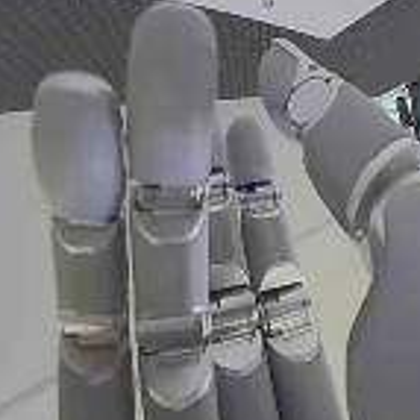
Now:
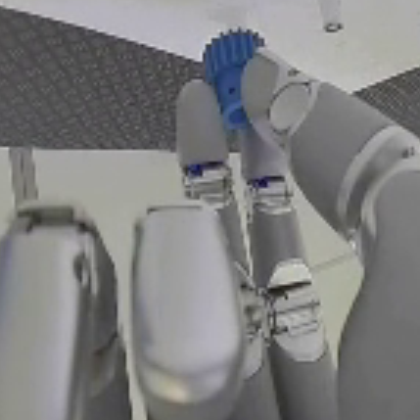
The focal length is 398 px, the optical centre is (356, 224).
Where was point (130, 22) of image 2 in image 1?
out of view
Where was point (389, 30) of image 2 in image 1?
out of view
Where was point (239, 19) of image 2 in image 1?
out of view
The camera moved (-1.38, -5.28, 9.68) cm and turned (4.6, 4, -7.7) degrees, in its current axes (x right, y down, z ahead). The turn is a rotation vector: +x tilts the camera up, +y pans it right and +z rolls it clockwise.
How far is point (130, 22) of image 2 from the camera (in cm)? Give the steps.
In image 1: out of view, so can't triangulate
Depth ≈ 14.0 cm
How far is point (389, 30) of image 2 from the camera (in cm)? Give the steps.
In image 1: out of view, so can't triangulate
Depth ≈ 21.8 cm
